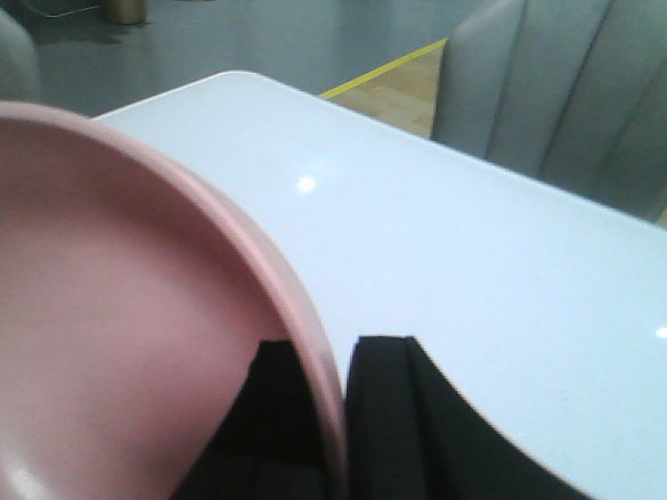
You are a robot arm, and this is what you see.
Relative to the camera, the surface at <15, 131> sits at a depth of 11.2 cm.
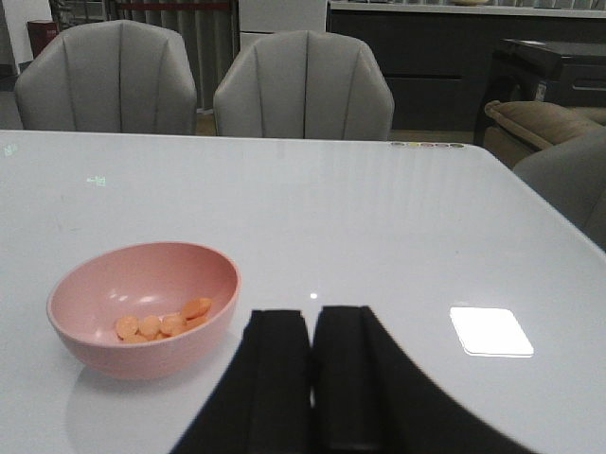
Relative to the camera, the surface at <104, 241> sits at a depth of 52.3 cm.
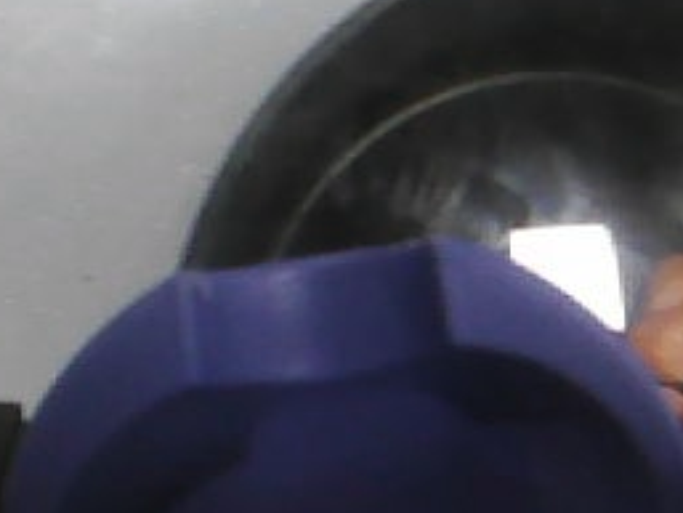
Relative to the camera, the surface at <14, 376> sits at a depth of 30.2 cm.
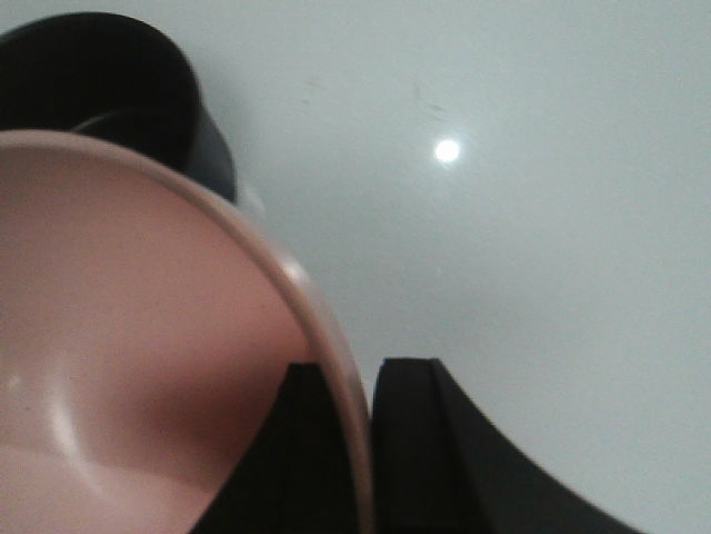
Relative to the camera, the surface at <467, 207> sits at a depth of 34.5 cm.
